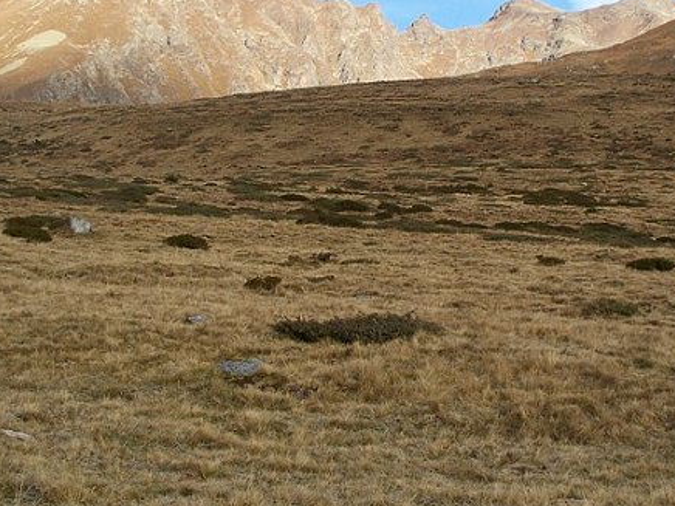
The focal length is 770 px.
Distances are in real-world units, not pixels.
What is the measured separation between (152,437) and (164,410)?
4.42 ft

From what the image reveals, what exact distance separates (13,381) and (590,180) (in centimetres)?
5553

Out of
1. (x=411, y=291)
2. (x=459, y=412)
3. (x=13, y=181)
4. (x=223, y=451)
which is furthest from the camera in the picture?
(x=13, y=181)

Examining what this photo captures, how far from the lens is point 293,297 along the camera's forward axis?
2269 centimetres

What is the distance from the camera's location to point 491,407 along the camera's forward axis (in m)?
13.6

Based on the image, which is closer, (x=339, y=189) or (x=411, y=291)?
(x=411, y=291)

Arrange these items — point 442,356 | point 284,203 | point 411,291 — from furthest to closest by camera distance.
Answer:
point 284,203, point 411,291, point 442,356

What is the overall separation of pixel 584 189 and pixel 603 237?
71.3ft

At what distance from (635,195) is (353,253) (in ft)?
99.0

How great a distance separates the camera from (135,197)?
4944 centimetres

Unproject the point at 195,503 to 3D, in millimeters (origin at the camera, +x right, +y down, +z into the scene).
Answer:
(-1497, 2754, 9168)

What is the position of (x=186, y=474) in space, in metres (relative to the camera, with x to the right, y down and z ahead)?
(-1.83, 2.77, 10.45)

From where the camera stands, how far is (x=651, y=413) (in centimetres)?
1295

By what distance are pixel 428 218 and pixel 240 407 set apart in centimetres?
3064

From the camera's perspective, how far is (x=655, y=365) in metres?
15.6

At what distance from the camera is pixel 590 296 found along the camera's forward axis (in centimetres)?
2318

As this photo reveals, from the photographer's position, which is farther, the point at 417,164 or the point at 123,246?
the point at 417,164

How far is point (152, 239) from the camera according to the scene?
33.3 m

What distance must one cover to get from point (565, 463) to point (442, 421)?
2.43 meters

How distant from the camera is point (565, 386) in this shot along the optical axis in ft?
46.8

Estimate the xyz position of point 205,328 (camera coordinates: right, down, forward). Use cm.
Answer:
(-286, 166, 1824)

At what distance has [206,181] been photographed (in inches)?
2587

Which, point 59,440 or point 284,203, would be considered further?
point 284,203
